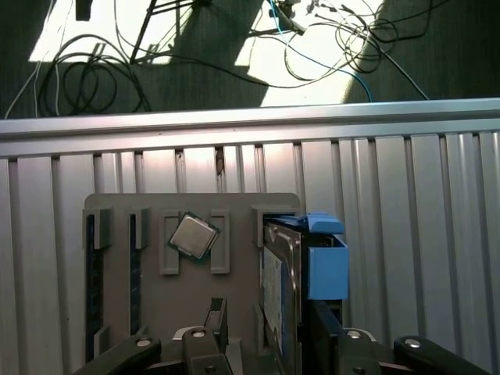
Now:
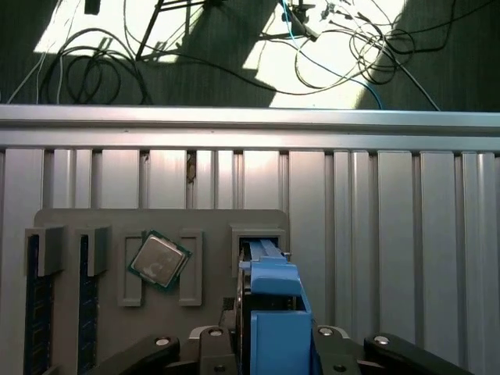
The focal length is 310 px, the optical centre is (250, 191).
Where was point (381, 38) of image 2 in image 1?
[365, 28]
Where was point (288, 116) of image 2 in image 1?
[298, 112]
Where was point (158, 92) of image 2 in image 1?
[154, 93]
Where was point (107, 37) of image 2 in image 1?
[100, 43]
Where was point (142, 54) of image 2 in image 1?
[136, 57]
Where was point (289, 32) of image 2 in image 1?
[277, 27]
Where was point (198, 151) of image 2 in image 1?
[225, 147]
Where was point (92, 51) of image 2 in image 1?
[87, 57]
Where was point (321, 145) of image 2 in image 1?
[327, 136]
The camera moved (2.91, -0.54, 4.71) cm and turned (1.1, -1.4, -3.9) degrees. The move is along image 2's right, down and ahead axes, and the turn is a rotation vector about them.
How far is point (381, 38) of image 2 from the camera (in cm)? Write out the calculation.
In image 1: (365, 28)
Lens distortion: small
Corrected for the turn = (365, 28) rotated by (-1.1, 1.4, 3.9) degrees = (383, 42)
Disparity in y = 42 − 38 = 4 px, too small to triangulate
Depth by eye ≈ 115.9 cm
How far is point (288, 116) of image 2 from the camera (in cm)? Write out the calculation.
In image 1: (298, 112)
Lens distortion: small
Corrected for the turn = (298, 112) rotated by (-1.1, 1.4, 3.9) degrees = (311, 122)
Disparity in x = 311 − 288 = 23 px
Pixels from centre = 311 − 250 = 61 px
Depth = (focal length × move right − pixels from centre × move ahead) ÷ disparity = (310 × 2.91 − 61 × 4.71) ÷ 23 = (902.1 − 287.31) ÷ 23 = 614.79 ÷ 23 = 26.7 cm
